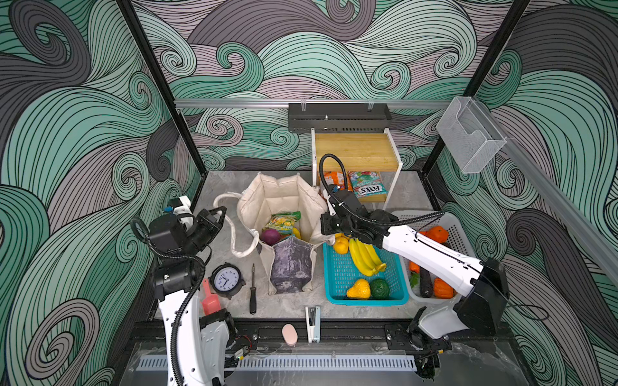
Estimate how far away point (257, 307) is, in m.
0.815
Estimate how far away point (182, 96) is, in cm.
96.1
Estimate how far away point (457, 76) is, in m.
0.898
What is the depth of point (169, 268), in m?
0.478
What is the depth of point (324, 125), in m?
0.915
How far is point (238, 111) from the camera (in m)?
1.018
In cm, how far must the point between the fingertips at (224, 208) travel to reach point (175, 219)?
19.6
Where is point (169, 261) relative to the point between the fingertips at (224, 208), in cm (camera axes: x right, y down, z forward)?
-5.3, 10.0, -19.1
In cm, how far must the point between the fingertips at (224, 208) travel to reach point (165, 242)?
22.6
